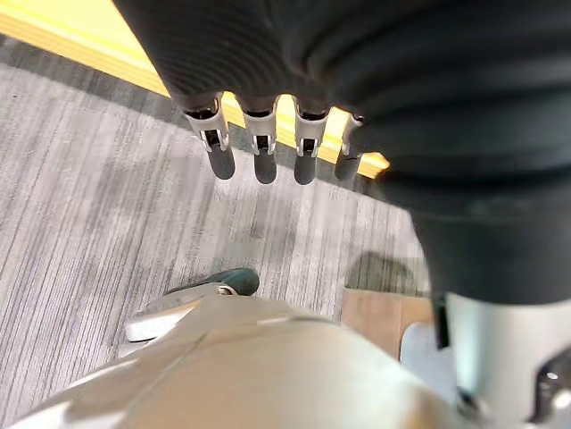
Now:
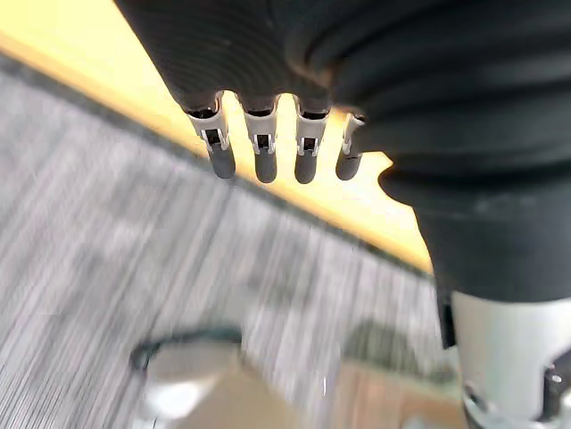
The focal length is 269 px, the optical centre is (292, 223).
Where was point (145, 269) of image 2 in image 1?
[156, 228]
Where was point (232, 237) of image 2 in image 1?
[230, 191]
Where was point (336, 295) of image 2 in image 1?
[335, 234]
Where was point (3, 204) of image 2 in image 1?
[12, 184]
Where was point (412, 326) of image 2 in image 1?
[410, 255]
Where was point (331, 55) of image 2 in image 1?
on the gripper
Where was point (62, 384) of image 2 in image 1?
[103, 333]
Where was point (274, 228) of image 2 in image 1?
hidden
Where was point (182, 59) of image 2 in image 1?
on the gripper
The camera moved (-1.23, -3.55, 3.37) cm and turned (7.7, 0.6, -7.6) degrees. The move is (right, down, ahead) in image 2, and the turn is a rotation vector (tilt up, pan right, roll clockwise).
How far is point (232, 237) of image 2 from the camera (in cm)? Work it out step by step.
In image 1: (230, 191)
Lens distortion: small
Without the rotation = (230, 191) rotated by (-7.7, -0.6, 7.6) degrees = (230, 219)
Disparity in y = 219 - 237 = -18 px
Pixels from centre = 219 - 223 = -4 px
Depth = (focal length · move down - pixels from centre · move ahead) / disparity = (269 · (-3.55) - (-4) · 3.37) / (-18) = (-954.95 - (-13.48)) / (-18) = -941.47 / (-18) = 52.3 cm
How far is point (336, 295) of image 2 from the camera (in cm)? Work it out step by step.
In image 1: (335, 234)
Lens distortion: small
Without the rotation = (335, 234) rotated by (-7.7, -0.6, 7.6) degrees = (329, 276)
Disparity in y = 276 - 295 = -19 px
Pixels from centre = 276 - 223 = 53 px
Depth = (focal length · move down - pixels from centre · move ahead) / disparity = (269 · (-3.55) - 53 · 3.37) / (-19) = (-954.95 - 178.61) / (-19) = -1133.56 / (-19) = 59.7 cm
